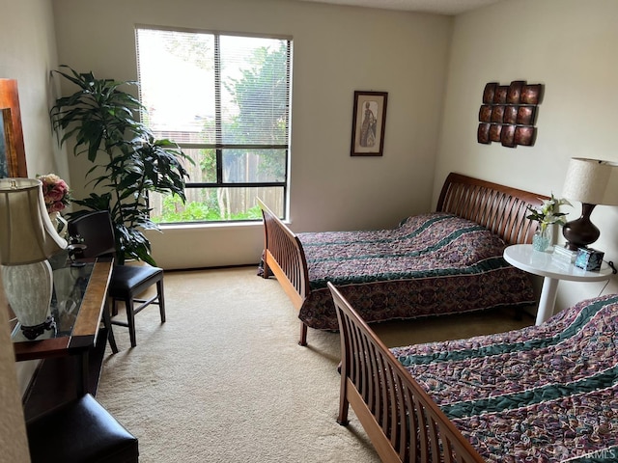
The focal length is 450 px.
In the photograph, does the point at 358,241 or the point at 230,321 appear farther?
the point at 358,241

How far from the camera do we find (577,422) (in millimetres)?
1820

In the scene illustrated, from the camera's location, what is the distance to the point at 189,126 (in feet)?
13.9

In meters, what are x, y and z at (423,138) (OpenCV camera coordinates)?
(1.25, -1.02, 4.88)

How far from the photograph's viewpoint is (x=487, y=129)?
163 inches

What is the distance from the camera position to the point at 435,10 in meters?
4.35

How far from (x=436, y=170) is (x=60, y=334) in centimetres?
412

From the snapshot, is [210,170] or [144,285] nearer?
[144,285]

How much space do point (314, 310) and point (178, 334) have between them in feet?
3.44

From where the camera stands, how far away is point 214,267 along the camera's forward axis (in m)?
4.60

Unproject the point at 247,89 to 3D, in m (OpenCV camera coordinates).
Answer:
(-0.59, -1.38, 4.31)

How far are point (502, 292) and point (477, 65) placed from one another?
2216 millimetres

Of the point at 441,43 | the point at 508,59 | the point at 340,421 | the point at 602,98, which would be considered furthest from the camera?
the point at 441,43

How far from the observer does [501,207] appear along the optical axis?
3.94 m

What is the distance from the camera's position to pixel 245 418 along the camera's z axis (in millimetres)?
2451

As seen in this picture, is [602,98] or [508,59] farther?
[508,59]

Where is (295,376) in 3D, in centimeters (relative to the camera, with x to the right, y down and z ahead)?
(-8, 92, 283)

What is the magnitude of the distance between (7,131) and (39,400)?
1.49 metres

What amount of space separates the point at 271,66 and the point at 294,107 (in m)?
0.44

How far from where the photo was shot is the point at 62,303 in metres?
2.12

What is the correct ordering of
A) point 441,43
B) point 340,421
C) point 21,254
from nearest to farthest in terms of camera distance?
1. point 21,254
2. point 340,421
3. point 441,43

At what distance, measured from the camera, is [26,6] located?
2896 mm

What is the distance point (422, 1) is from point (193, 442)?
13.0ft
